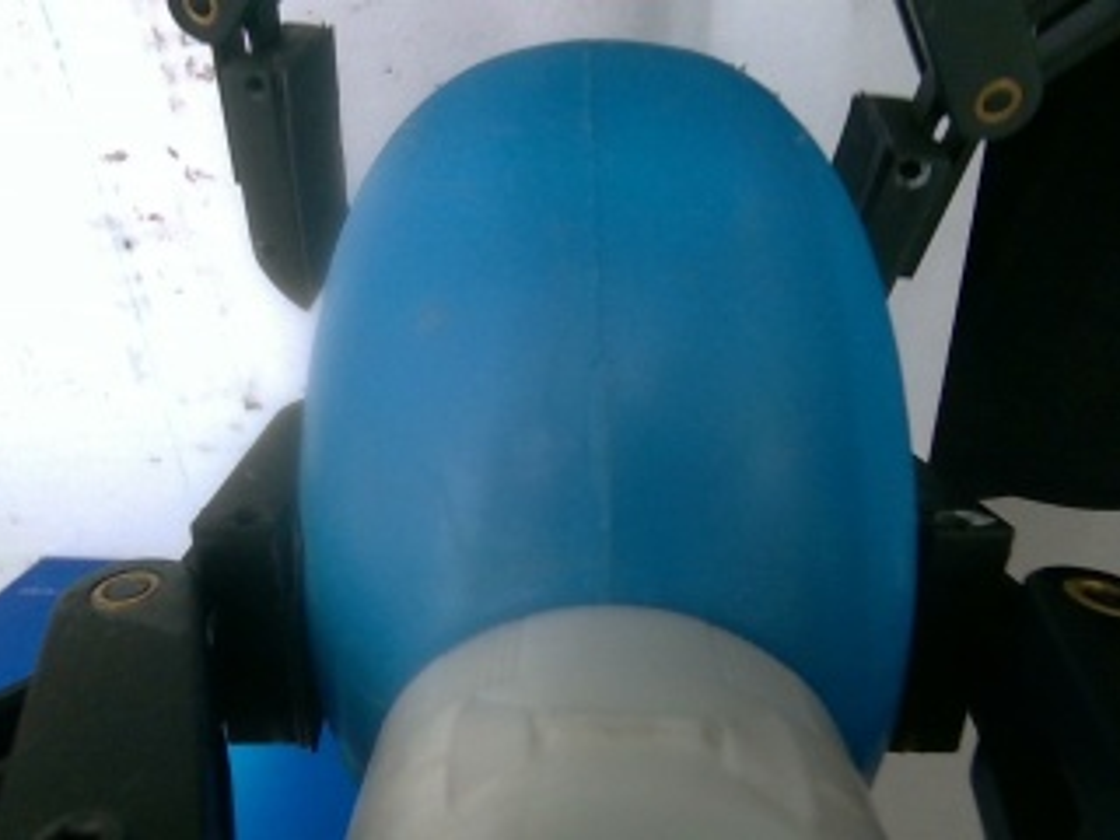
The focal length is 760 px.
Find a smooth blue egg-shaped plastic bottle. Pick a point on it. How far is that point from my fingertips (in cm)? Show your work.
Where the fingertips would meet: pixel (555, 471), depth ≈ 11.4 cm
Smooth blue egg-shaped plastic bottle: pixel (607, 421), depth ≈ 6.6 cm
Forward = object depth - fingertip depth = 6.6 - 11.4 = -4.8 cm
Right of the fingertips ≈ 0.1 cm
Down from the fingertips ≈ -0.7 cm
Distance = sqrt(forward^2 + right^2 + down^2) = sqrt((-4.8)^2 + 0.1^2 + (-0.7)^2) = 4.9 cm
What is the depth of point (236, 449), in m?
0.320
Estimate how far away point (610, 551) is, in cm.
6.5
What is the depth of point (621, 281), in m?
0.069
